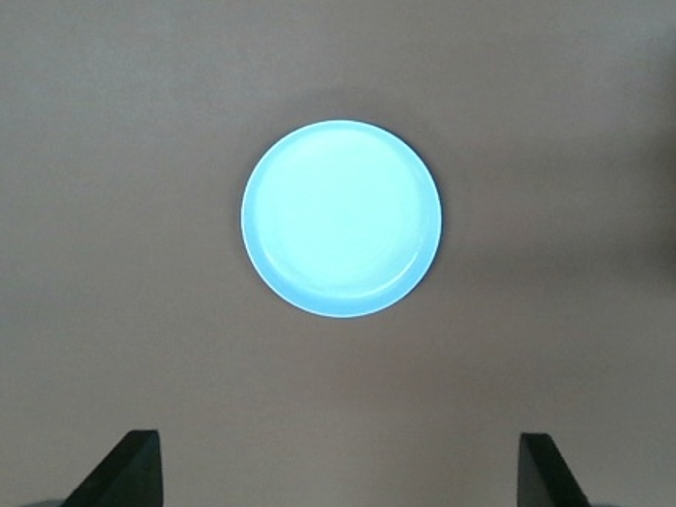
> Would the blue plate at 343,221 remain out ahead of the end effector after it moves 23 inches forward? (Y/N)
N
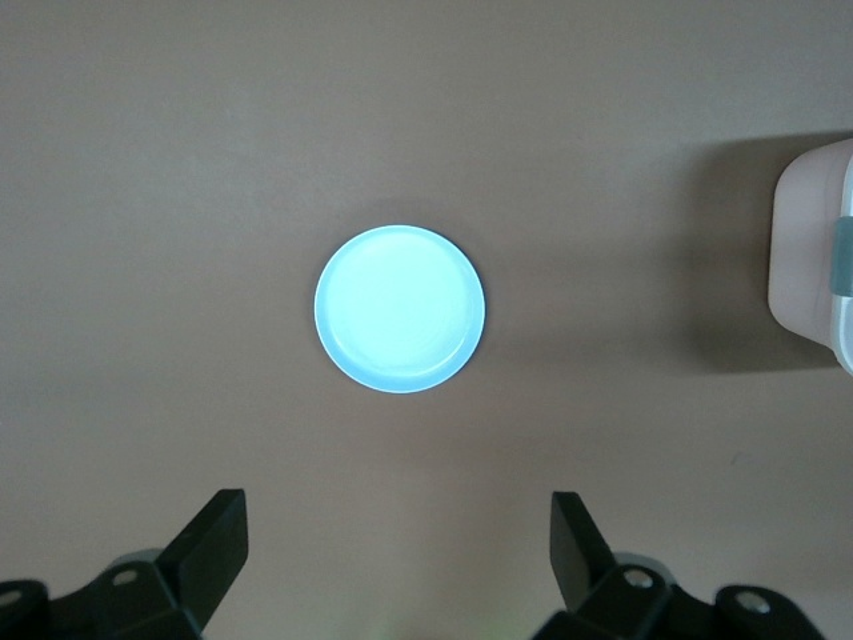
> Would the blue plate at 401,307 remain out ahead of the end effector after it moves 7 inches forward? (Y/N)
Y
